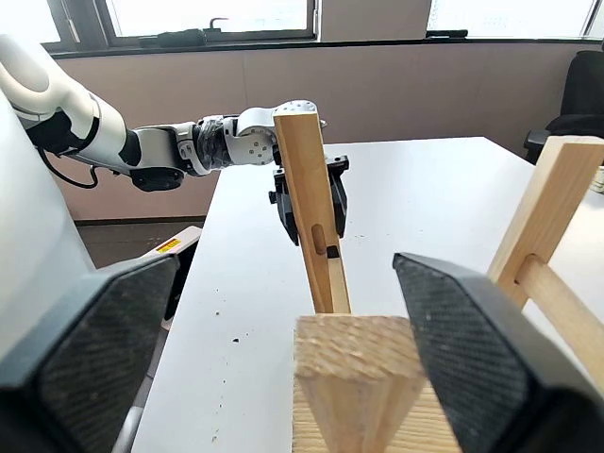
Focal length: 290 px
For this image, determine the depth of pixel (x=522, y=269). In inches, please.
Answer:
Close to 9.0 in.
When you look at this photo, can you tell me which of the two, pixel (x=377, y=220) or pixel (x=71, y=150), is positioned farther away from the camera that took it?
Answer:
I think pixel (x=377, y=220).
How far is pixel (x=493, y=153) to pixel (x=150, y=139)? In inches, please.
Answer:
approx 31.5 in
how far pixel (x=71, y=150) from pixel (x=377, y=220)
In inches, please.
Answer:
Close to 17.7 in.
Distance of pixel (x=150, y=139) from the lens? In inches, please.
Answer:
Approximately 13.7 in.
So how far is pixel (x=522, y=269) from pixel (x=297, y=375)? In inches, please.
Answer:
About 8.6 in.
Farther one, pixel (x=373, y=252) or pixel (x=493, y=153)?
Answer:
Pixel (x=493, y=153) is deeper.
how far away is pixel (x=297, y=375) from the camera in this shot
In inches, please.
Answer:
Looks like 4.1 in.
